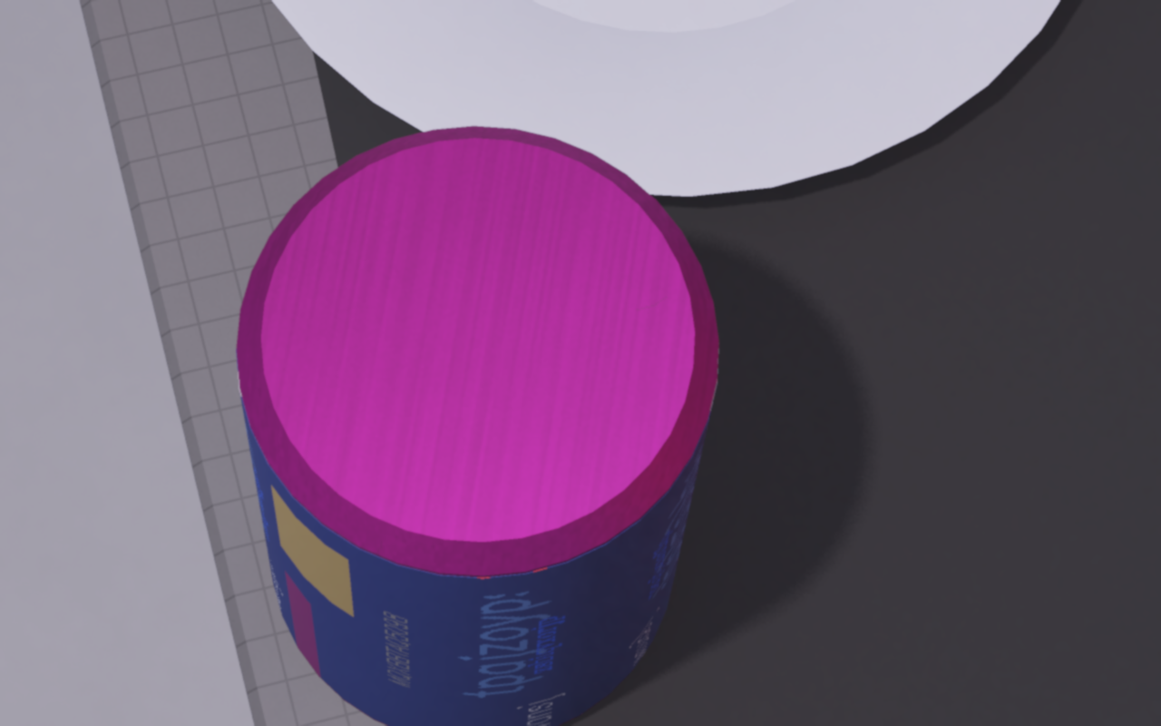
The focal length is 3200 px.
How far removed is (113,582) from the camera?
1.277 m

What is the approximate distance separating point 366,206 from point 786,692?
0.463ft

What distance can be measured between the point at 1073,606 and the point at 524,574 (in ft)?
0.491

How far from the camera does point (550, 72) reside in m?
0.614

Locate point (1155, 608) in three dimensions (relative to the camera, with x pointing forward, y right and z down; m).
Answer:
(0.591, 0.106, 0.045)

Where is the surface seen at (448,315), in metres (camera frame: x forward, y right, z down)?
(0.488, -0.020, -0.007)

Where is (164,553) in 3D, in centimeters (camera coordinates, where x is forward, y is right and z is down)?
(128.3, -16.7, 7.6)

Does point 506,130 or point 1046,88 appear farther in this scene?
point 1046,88

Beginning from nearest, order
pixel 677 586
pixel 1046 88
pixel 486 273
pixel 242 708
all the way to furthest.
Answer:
pixel 486 273
pixel 677 586
pixel 1046 88
pixel 242 708

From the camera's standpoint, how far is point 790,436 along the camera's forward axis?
600 millimetres

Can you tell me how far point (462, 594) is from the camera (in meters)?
0.487

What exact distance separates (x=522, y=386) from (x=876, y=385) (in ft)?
0.448

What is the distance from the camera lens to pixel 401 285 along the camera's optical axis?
49.0cm

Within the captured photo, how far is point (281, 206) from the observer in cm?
61.3

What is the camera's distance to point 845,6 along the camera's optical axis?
0.625 meters

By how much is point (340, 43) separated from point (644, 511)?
0.535 ft

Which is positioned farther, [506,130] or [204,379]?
[204,379]

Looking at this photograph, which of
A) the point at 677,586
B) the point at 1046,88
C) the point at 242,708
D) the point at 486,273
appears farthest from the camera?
the point at 242,708

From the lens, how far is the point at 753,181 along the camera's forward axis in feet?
1.979

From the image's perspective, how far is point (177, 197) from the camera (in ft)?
2.012

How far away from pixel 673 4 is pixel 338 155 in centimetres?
7.2

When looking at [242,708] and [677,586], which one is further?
[242,708]

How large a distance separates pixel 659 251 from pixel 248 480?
0.428 ft
